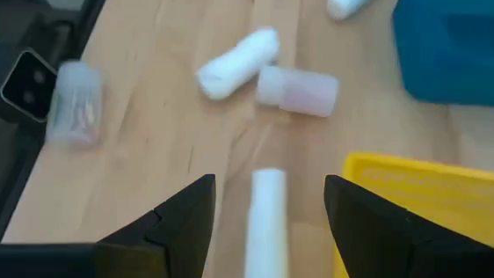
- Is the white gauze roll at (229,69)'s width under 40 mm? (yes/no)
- Yes.
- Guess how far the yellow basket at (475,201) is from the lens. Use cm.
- 18.8 cm.
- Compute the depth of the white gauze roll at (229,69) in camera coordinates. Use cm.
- 22.5 cm.
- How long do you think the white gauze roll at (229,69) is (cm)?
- 7.9 cm.
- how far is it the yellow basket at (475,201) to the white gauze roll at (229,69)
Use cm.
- 19.6 cm.
